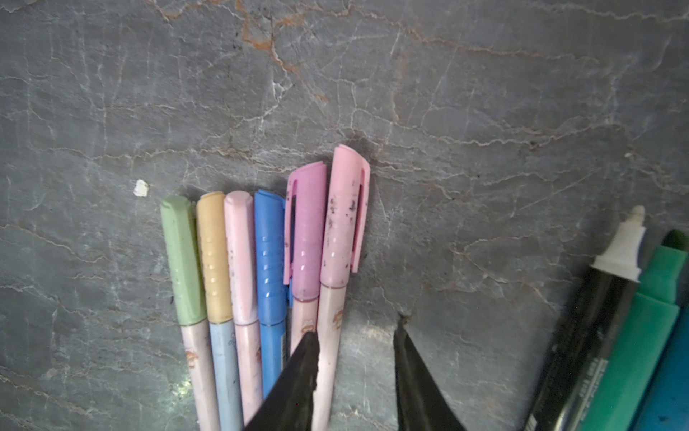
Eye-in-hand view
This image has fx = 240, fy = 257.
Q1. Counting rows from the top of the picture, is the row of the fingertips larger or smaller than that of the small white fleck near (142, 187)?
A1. Larger

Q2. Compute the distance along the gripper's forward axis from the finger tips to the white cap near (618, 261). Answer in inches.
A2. 0.6 in

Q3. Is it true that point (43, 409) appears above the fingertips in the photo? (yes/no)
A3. No

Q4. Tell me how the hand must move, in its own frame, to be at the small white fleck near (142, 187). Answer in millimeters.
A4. Left 108 mm; up 39 mm; forward 57 mm

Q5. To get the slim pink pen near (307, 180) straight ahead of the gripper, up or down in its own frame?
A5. Up

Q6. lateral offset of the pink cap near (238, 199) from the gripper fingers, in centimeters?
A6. Left 5.0 cm

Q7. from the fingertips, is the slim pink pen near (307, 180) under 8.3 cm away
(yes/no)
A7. Yes

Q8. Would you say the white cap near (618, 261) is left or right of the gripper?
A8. Right

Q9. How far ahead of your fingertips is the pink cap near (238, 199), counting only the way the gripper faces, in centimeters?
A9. 3.8 cm

